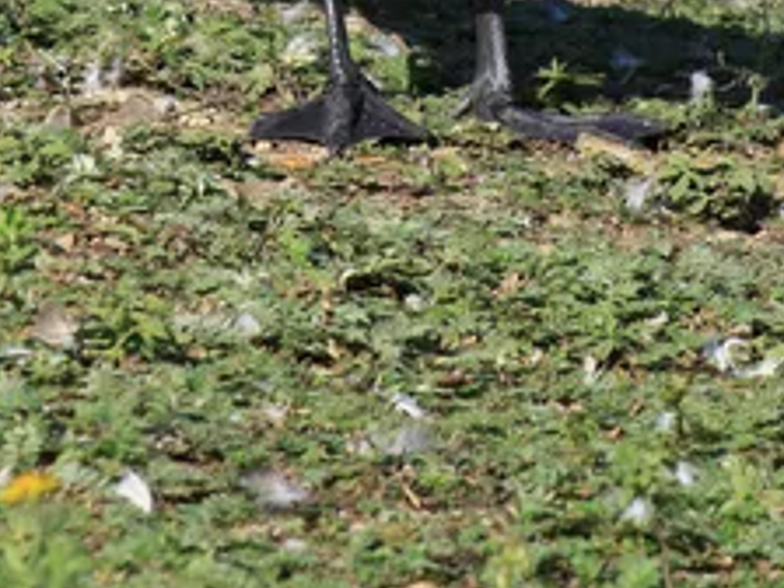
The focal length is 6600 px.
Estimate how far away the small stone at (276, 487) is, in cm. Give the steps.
Edges: (244, 477), (304, 507)
True size ≈ 9.5 cm
Size in pixels = √((304 - 244)² + (507 - 477)²) = 67 px
Distance = focal length · true size / size in pixels = 6600 · 9.5 / 67 = 935.8 cm
